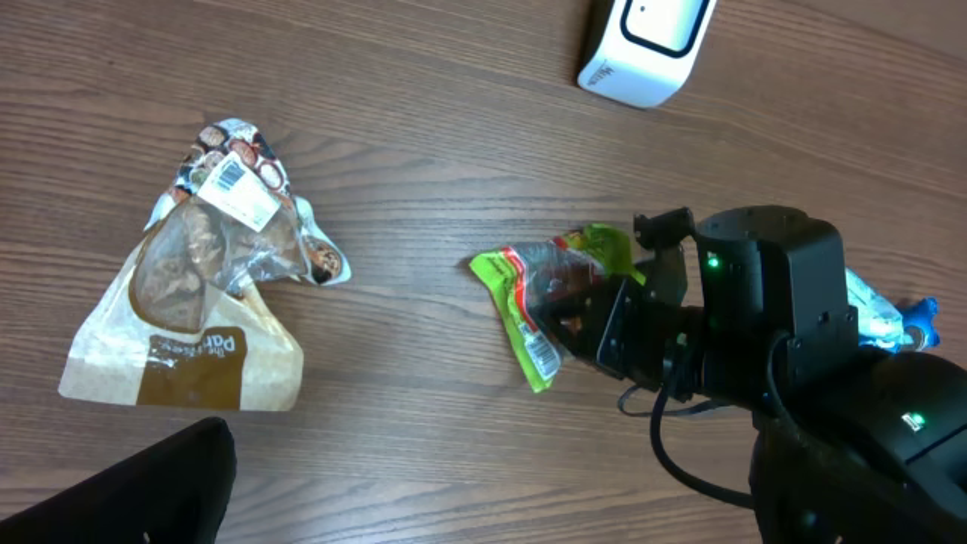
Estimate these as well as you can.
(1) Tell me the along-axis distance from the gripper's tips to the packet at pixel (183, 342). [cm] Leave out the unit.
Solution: 21.8
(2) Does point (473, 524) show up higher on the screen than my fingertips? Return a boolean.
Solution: false
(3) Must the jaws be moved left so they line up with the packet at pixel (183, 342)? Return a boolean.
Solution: true
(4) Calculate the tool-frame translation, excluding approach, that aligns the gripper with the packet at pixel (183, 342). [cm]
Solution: 21.5 to the left, 12.4 down
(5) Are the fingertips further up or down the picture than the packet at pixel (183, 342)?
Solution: down
